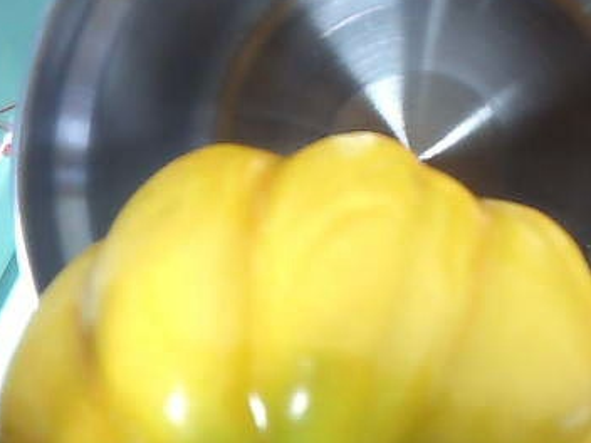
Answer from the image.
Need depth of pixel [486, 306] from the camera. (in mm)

74 mm

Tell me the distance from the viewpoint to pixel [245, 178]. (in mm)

83 mm

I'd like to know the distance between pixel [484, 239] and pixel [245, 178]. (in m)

0.026 m

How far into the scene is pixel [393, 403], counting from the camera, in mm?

67 mm

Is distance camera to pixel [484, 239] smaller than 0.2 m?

yes

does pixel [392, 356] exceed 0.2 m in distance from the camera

no

